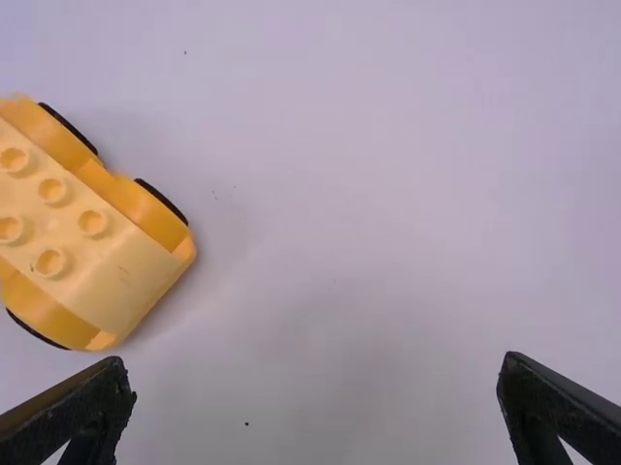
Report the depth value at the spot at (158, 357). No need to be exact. 15 cm
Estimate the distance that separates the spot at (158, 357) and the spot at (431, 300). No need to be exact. 12 cm
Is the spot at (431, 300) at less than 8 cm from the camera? no
